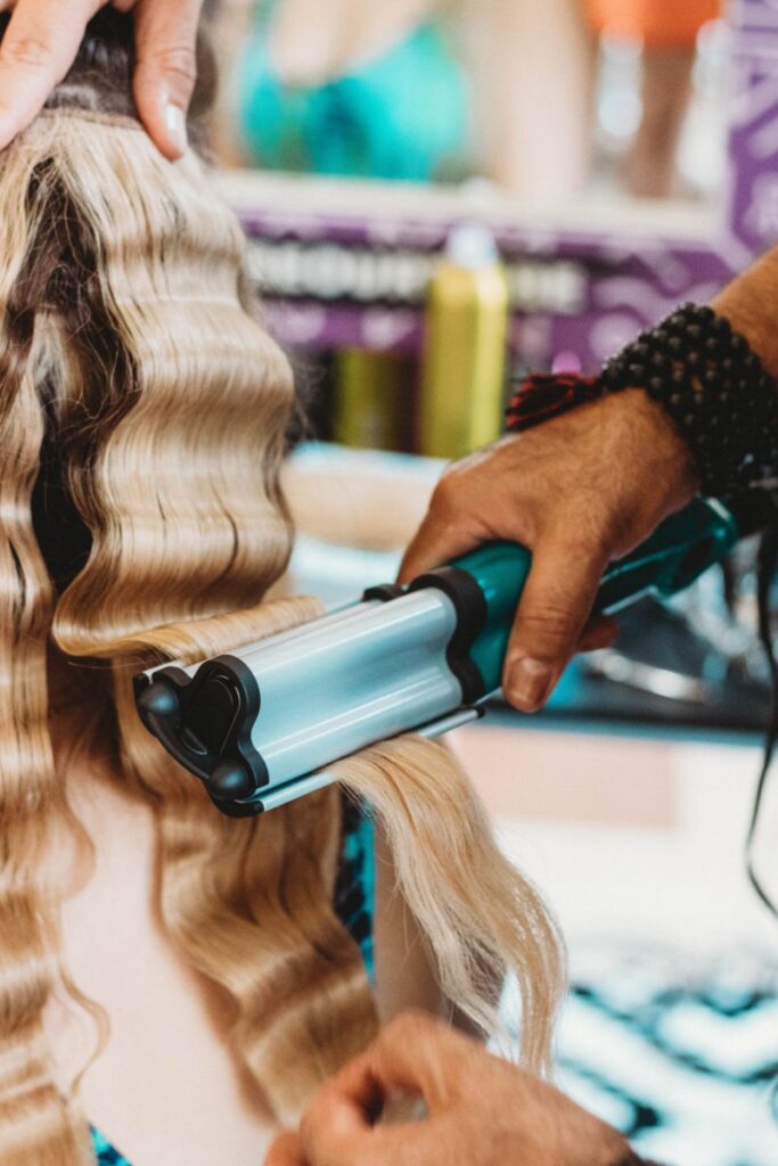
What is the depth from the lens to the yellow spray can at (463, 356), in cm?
202.1
